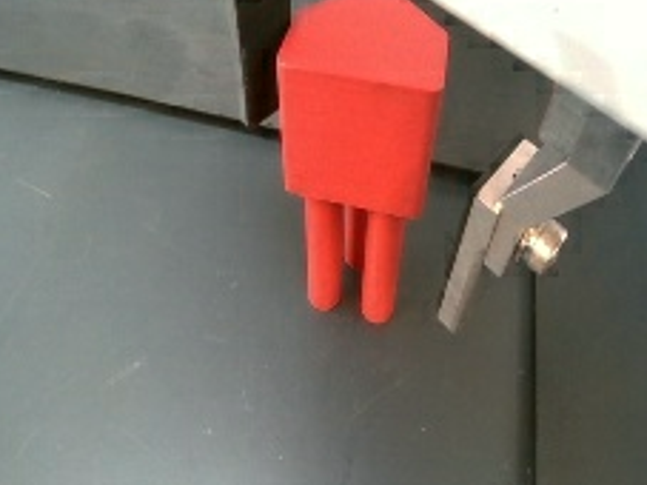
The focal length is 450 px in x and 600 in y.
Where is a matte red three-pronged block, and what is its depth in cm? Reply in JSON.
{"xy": [363, 69], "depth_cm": 13.6}
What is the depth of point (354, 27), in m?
0.148
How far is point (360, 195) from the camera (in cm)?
16.1
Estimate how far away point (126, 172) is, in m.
0.267
